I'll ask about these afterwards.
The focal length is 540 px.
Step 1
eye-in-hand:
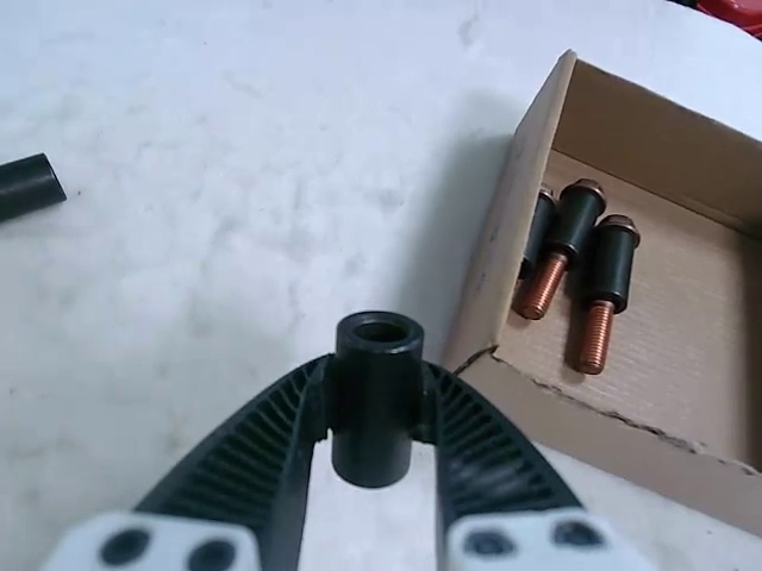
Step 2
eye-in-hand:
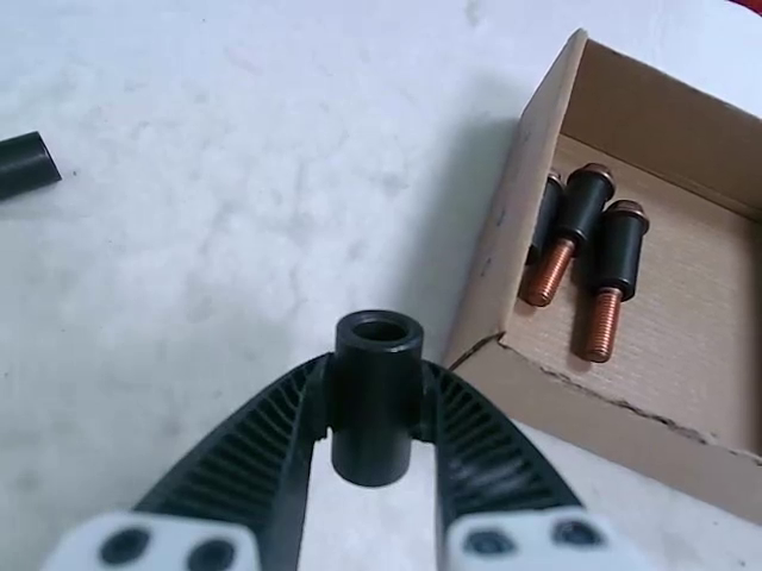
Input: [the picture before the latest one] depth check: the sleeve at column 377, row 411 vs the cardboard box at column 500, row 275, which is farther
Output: cardboard box
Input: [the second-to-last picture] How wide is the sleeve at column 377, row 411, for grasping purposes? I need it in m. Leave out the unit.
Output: 0.022
